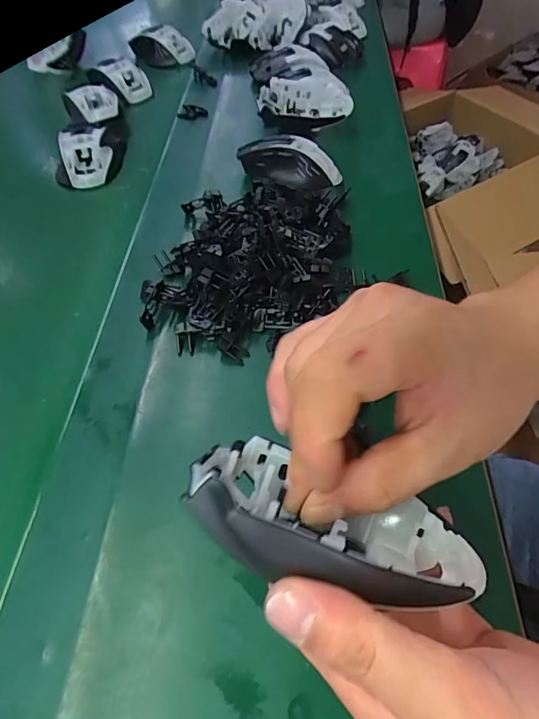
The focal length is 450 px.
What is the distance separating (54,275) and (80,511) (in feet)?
3.963

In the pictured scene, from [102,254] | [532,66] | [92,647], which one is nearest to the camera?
[92,647]

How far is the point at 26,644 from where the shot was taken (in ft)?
0.815

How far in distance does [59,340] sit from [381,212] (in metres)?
1.282

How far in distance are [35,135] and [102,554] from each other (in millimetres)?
956

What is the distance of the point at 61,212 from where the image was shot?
3.780ft

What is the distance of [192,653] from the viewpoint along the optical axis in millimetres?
250

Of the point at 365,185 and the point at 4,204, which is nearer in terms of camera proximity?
the point at 365,185

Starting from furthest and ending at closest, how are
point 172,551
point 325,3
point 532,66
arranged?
point 532,66, point 325,3, point 172,551

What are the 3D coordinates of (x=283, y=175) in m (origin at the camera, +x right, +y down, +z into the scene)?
(0.014, -0.191, 0.468)

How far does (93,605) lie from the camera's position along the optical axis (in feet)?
0.858

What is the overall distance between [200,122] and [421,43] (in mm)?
931

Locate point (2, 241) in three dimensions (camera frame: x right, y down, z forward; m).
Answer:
(-0.715, -0.316, 1.208)

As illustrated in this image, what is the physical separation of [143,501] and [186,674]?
0.336 feet

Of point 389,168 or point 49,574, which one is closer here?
point 49,574

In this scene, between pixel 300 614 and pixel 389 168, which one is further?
pixel 389 168

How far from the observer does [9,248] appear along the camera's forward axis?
1.229 m

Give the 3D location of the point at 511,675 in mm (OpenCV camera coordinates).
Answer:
(72, 94, 134)

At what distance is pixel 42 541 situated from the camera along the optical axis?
0.279 m

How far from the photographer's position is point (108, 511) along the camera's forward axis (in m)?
0.294

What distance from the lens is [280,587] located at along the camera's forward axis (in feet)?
0.490

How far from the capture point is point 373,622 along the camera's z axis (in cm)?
14.3

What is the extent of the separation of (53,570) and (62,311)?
4.245 ft
